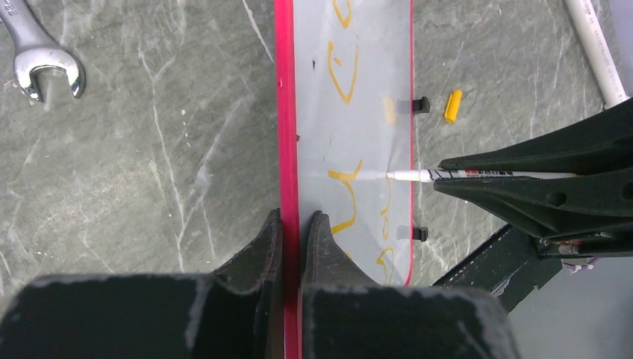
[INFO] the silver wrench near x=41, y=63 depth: 24.6 cm
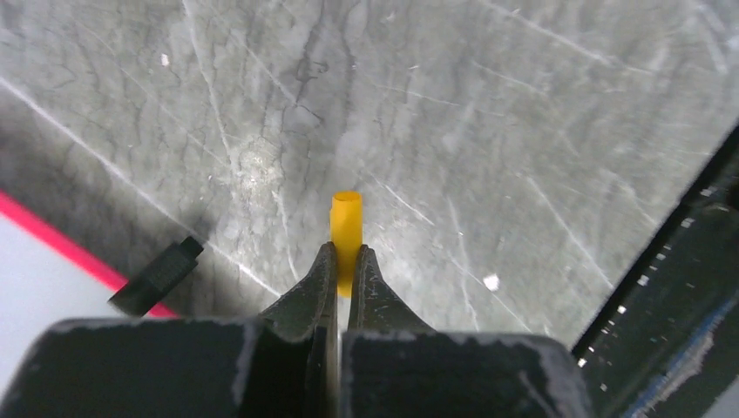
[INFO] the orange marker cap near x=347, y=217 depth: 13.5 cm
